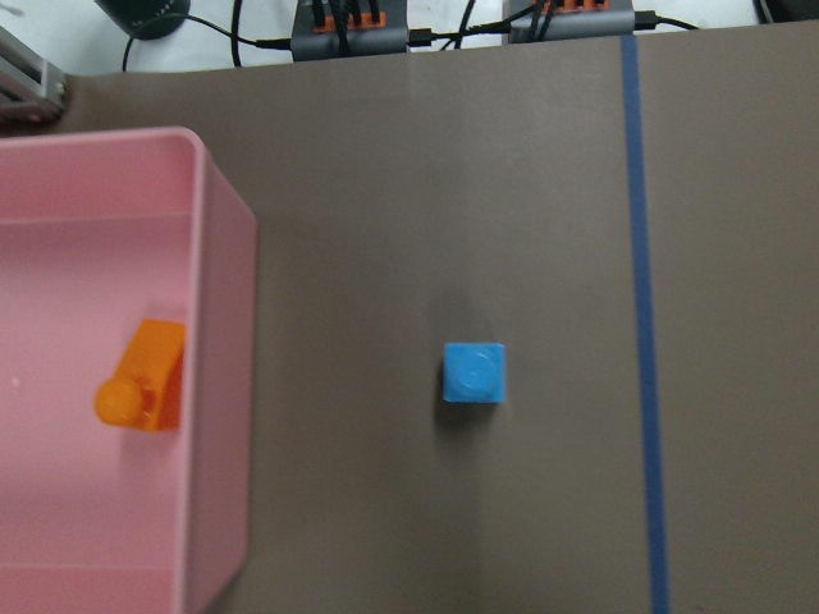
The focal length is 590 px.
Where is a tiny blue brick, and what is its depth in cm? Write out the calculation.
Pixel: (474, 365)
Endpoints: (444, 372), (504, 372)
Size in the image = 504 - 444 = 60 px
True size ≈ 3.1 cm
Distance = focal length * true size / size in the image = 590 * 3.1 / 60 = 30.5 cm
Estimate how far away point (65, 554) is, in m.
0.358
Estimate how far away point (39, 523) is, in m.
0.362
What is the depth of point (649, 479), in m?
0.335
